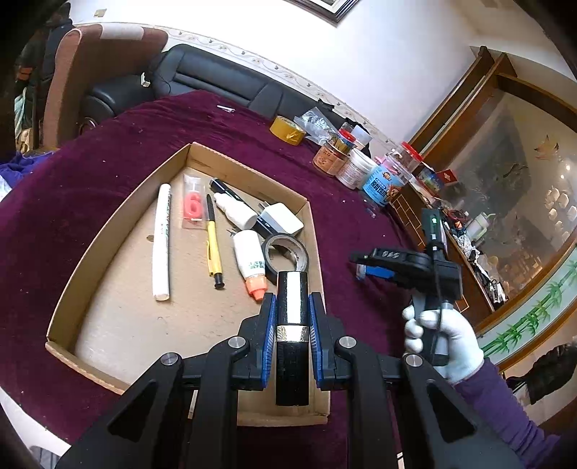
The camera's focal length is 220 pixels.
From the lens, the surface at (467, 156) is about 118 centimeters away.
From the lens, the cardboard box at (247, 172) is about 30 centimeters away.
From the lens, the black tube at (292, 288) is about 12 centimeters away.
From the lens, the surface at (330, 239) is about 38 centimeters away.
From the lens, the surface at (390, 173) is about 57 centimeters away.
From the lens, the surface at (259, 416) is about 13 centimeters away.
